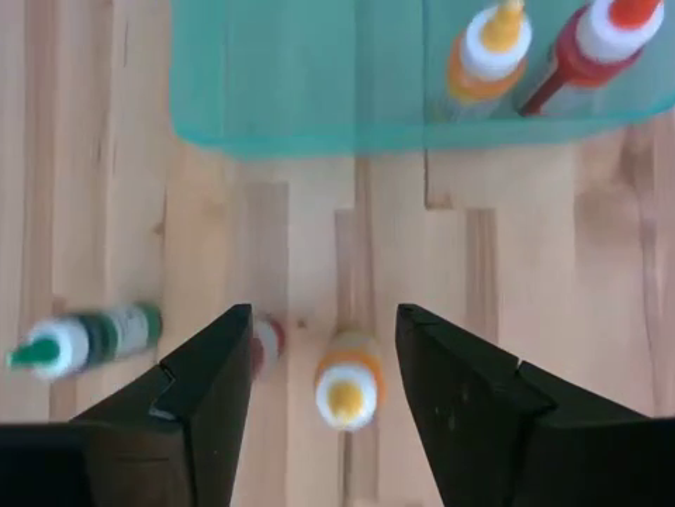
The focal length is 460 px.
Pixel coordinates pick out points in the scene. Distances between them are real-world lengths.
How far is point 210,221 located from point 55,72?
170mm

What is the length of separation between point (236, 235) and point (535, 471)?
0.264 m

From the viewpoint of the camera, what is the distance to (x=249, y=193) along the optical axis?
1.005 ft

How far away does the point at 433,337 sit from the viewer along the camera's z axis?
0.090 meters

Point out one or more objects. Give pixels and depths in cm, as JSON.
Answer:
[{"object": "orange-topped bottle", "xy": [348, 380], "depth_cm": 20.1}]

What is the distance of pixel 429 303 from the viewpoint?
294 millimetres

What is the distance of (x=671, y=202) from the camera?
0.286 metres

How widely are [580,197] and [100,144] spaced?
0.322m

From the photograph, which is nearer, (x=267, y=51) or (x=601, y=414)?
(x=601, y=414)

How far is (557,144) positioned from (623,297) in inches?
3.89

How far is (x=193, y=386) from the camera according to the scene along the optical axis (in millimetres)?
65

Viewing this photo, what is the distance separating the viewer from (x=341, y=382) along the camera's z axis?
0.200 m

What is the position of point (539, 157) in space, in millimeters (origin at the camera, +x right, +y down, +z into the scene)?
(122, -59, 293)

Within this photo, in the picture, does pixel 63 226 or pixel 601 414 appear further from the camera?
pixel 63 226

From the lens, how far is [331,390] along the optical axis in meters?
0.199

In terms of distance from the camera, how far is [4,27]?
12.85 inches

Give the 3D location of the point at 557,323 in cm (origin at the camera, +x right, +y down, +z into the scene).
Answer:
(13.1, 4.2, 28.8)

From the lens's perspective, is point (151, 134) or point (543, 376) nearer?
point (543, 376)
